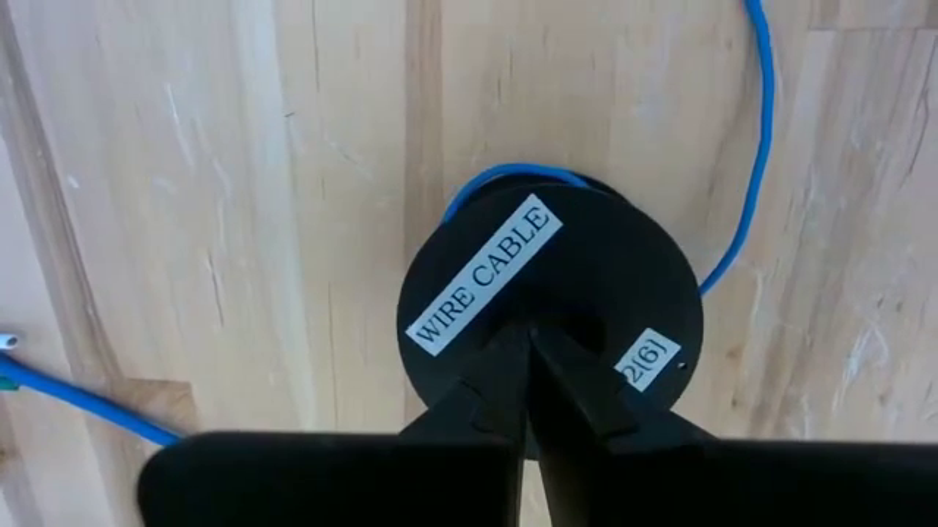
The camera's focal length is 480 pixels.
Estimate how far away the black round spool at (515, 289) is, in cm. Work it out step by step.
Real span ≈ 6.6 cm
Endpoints: (402, 288), (697, 292)
Span in the image = sqrt((697 - 402)^2 + (292 - 288)^2) = 295 px
Distance = focal length * real span / span in the image = 480 * 6.6 / 295 = 10.7 cm
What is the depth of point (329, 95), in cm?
12.8
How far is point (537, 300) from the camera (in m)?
0.106
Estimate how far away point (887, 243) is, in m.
0.127
